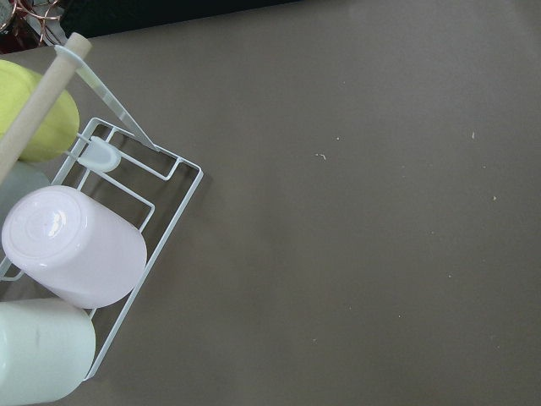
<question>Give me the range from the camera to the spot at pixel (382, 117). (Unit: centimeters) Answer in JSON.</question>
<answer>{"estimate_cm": 42.9}</answer>
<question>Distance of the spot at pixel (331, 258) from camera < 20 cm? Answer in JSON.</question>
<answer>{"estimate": false}</answer>
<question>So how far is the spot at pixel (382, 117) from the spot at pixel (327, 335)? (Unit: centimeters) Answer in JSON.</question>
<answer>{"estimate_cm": 23.6}</answer>
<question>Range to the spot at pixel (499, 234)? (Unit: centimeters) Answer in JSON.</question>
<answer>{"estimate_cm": 40.3}</answer>
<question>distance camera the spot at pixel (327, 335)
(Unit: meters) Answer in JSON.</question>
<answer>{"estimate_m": 0.381}</answer>
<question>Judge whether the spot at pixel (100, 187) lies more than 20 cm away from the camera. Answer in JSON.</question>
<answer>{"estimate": true}</answer>
